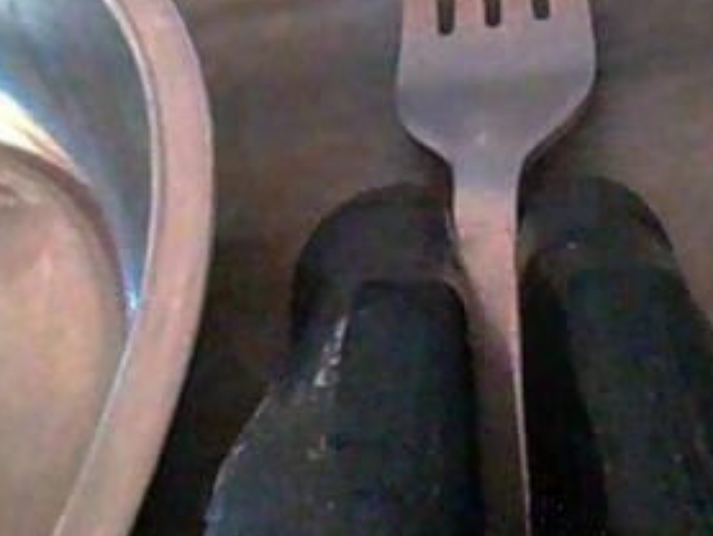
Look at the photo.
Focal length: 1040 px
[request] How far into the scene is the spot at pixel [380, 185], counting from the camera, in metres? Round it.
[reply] 0.11 metres.
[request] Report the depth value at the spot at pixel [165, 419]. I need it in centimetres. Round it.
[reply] 7 centimetres.
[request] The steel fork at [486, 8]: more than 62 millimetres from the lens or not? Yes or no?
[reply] Yes.
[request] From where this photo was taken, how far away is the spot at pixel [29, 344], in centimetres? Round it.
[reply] 12 centimetres.
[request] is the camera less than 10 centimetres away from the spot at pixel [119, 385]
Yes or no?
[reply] Yes.
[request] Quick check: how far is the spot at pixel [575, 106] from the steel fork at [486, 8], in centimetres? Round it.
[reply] 2 centimetres.
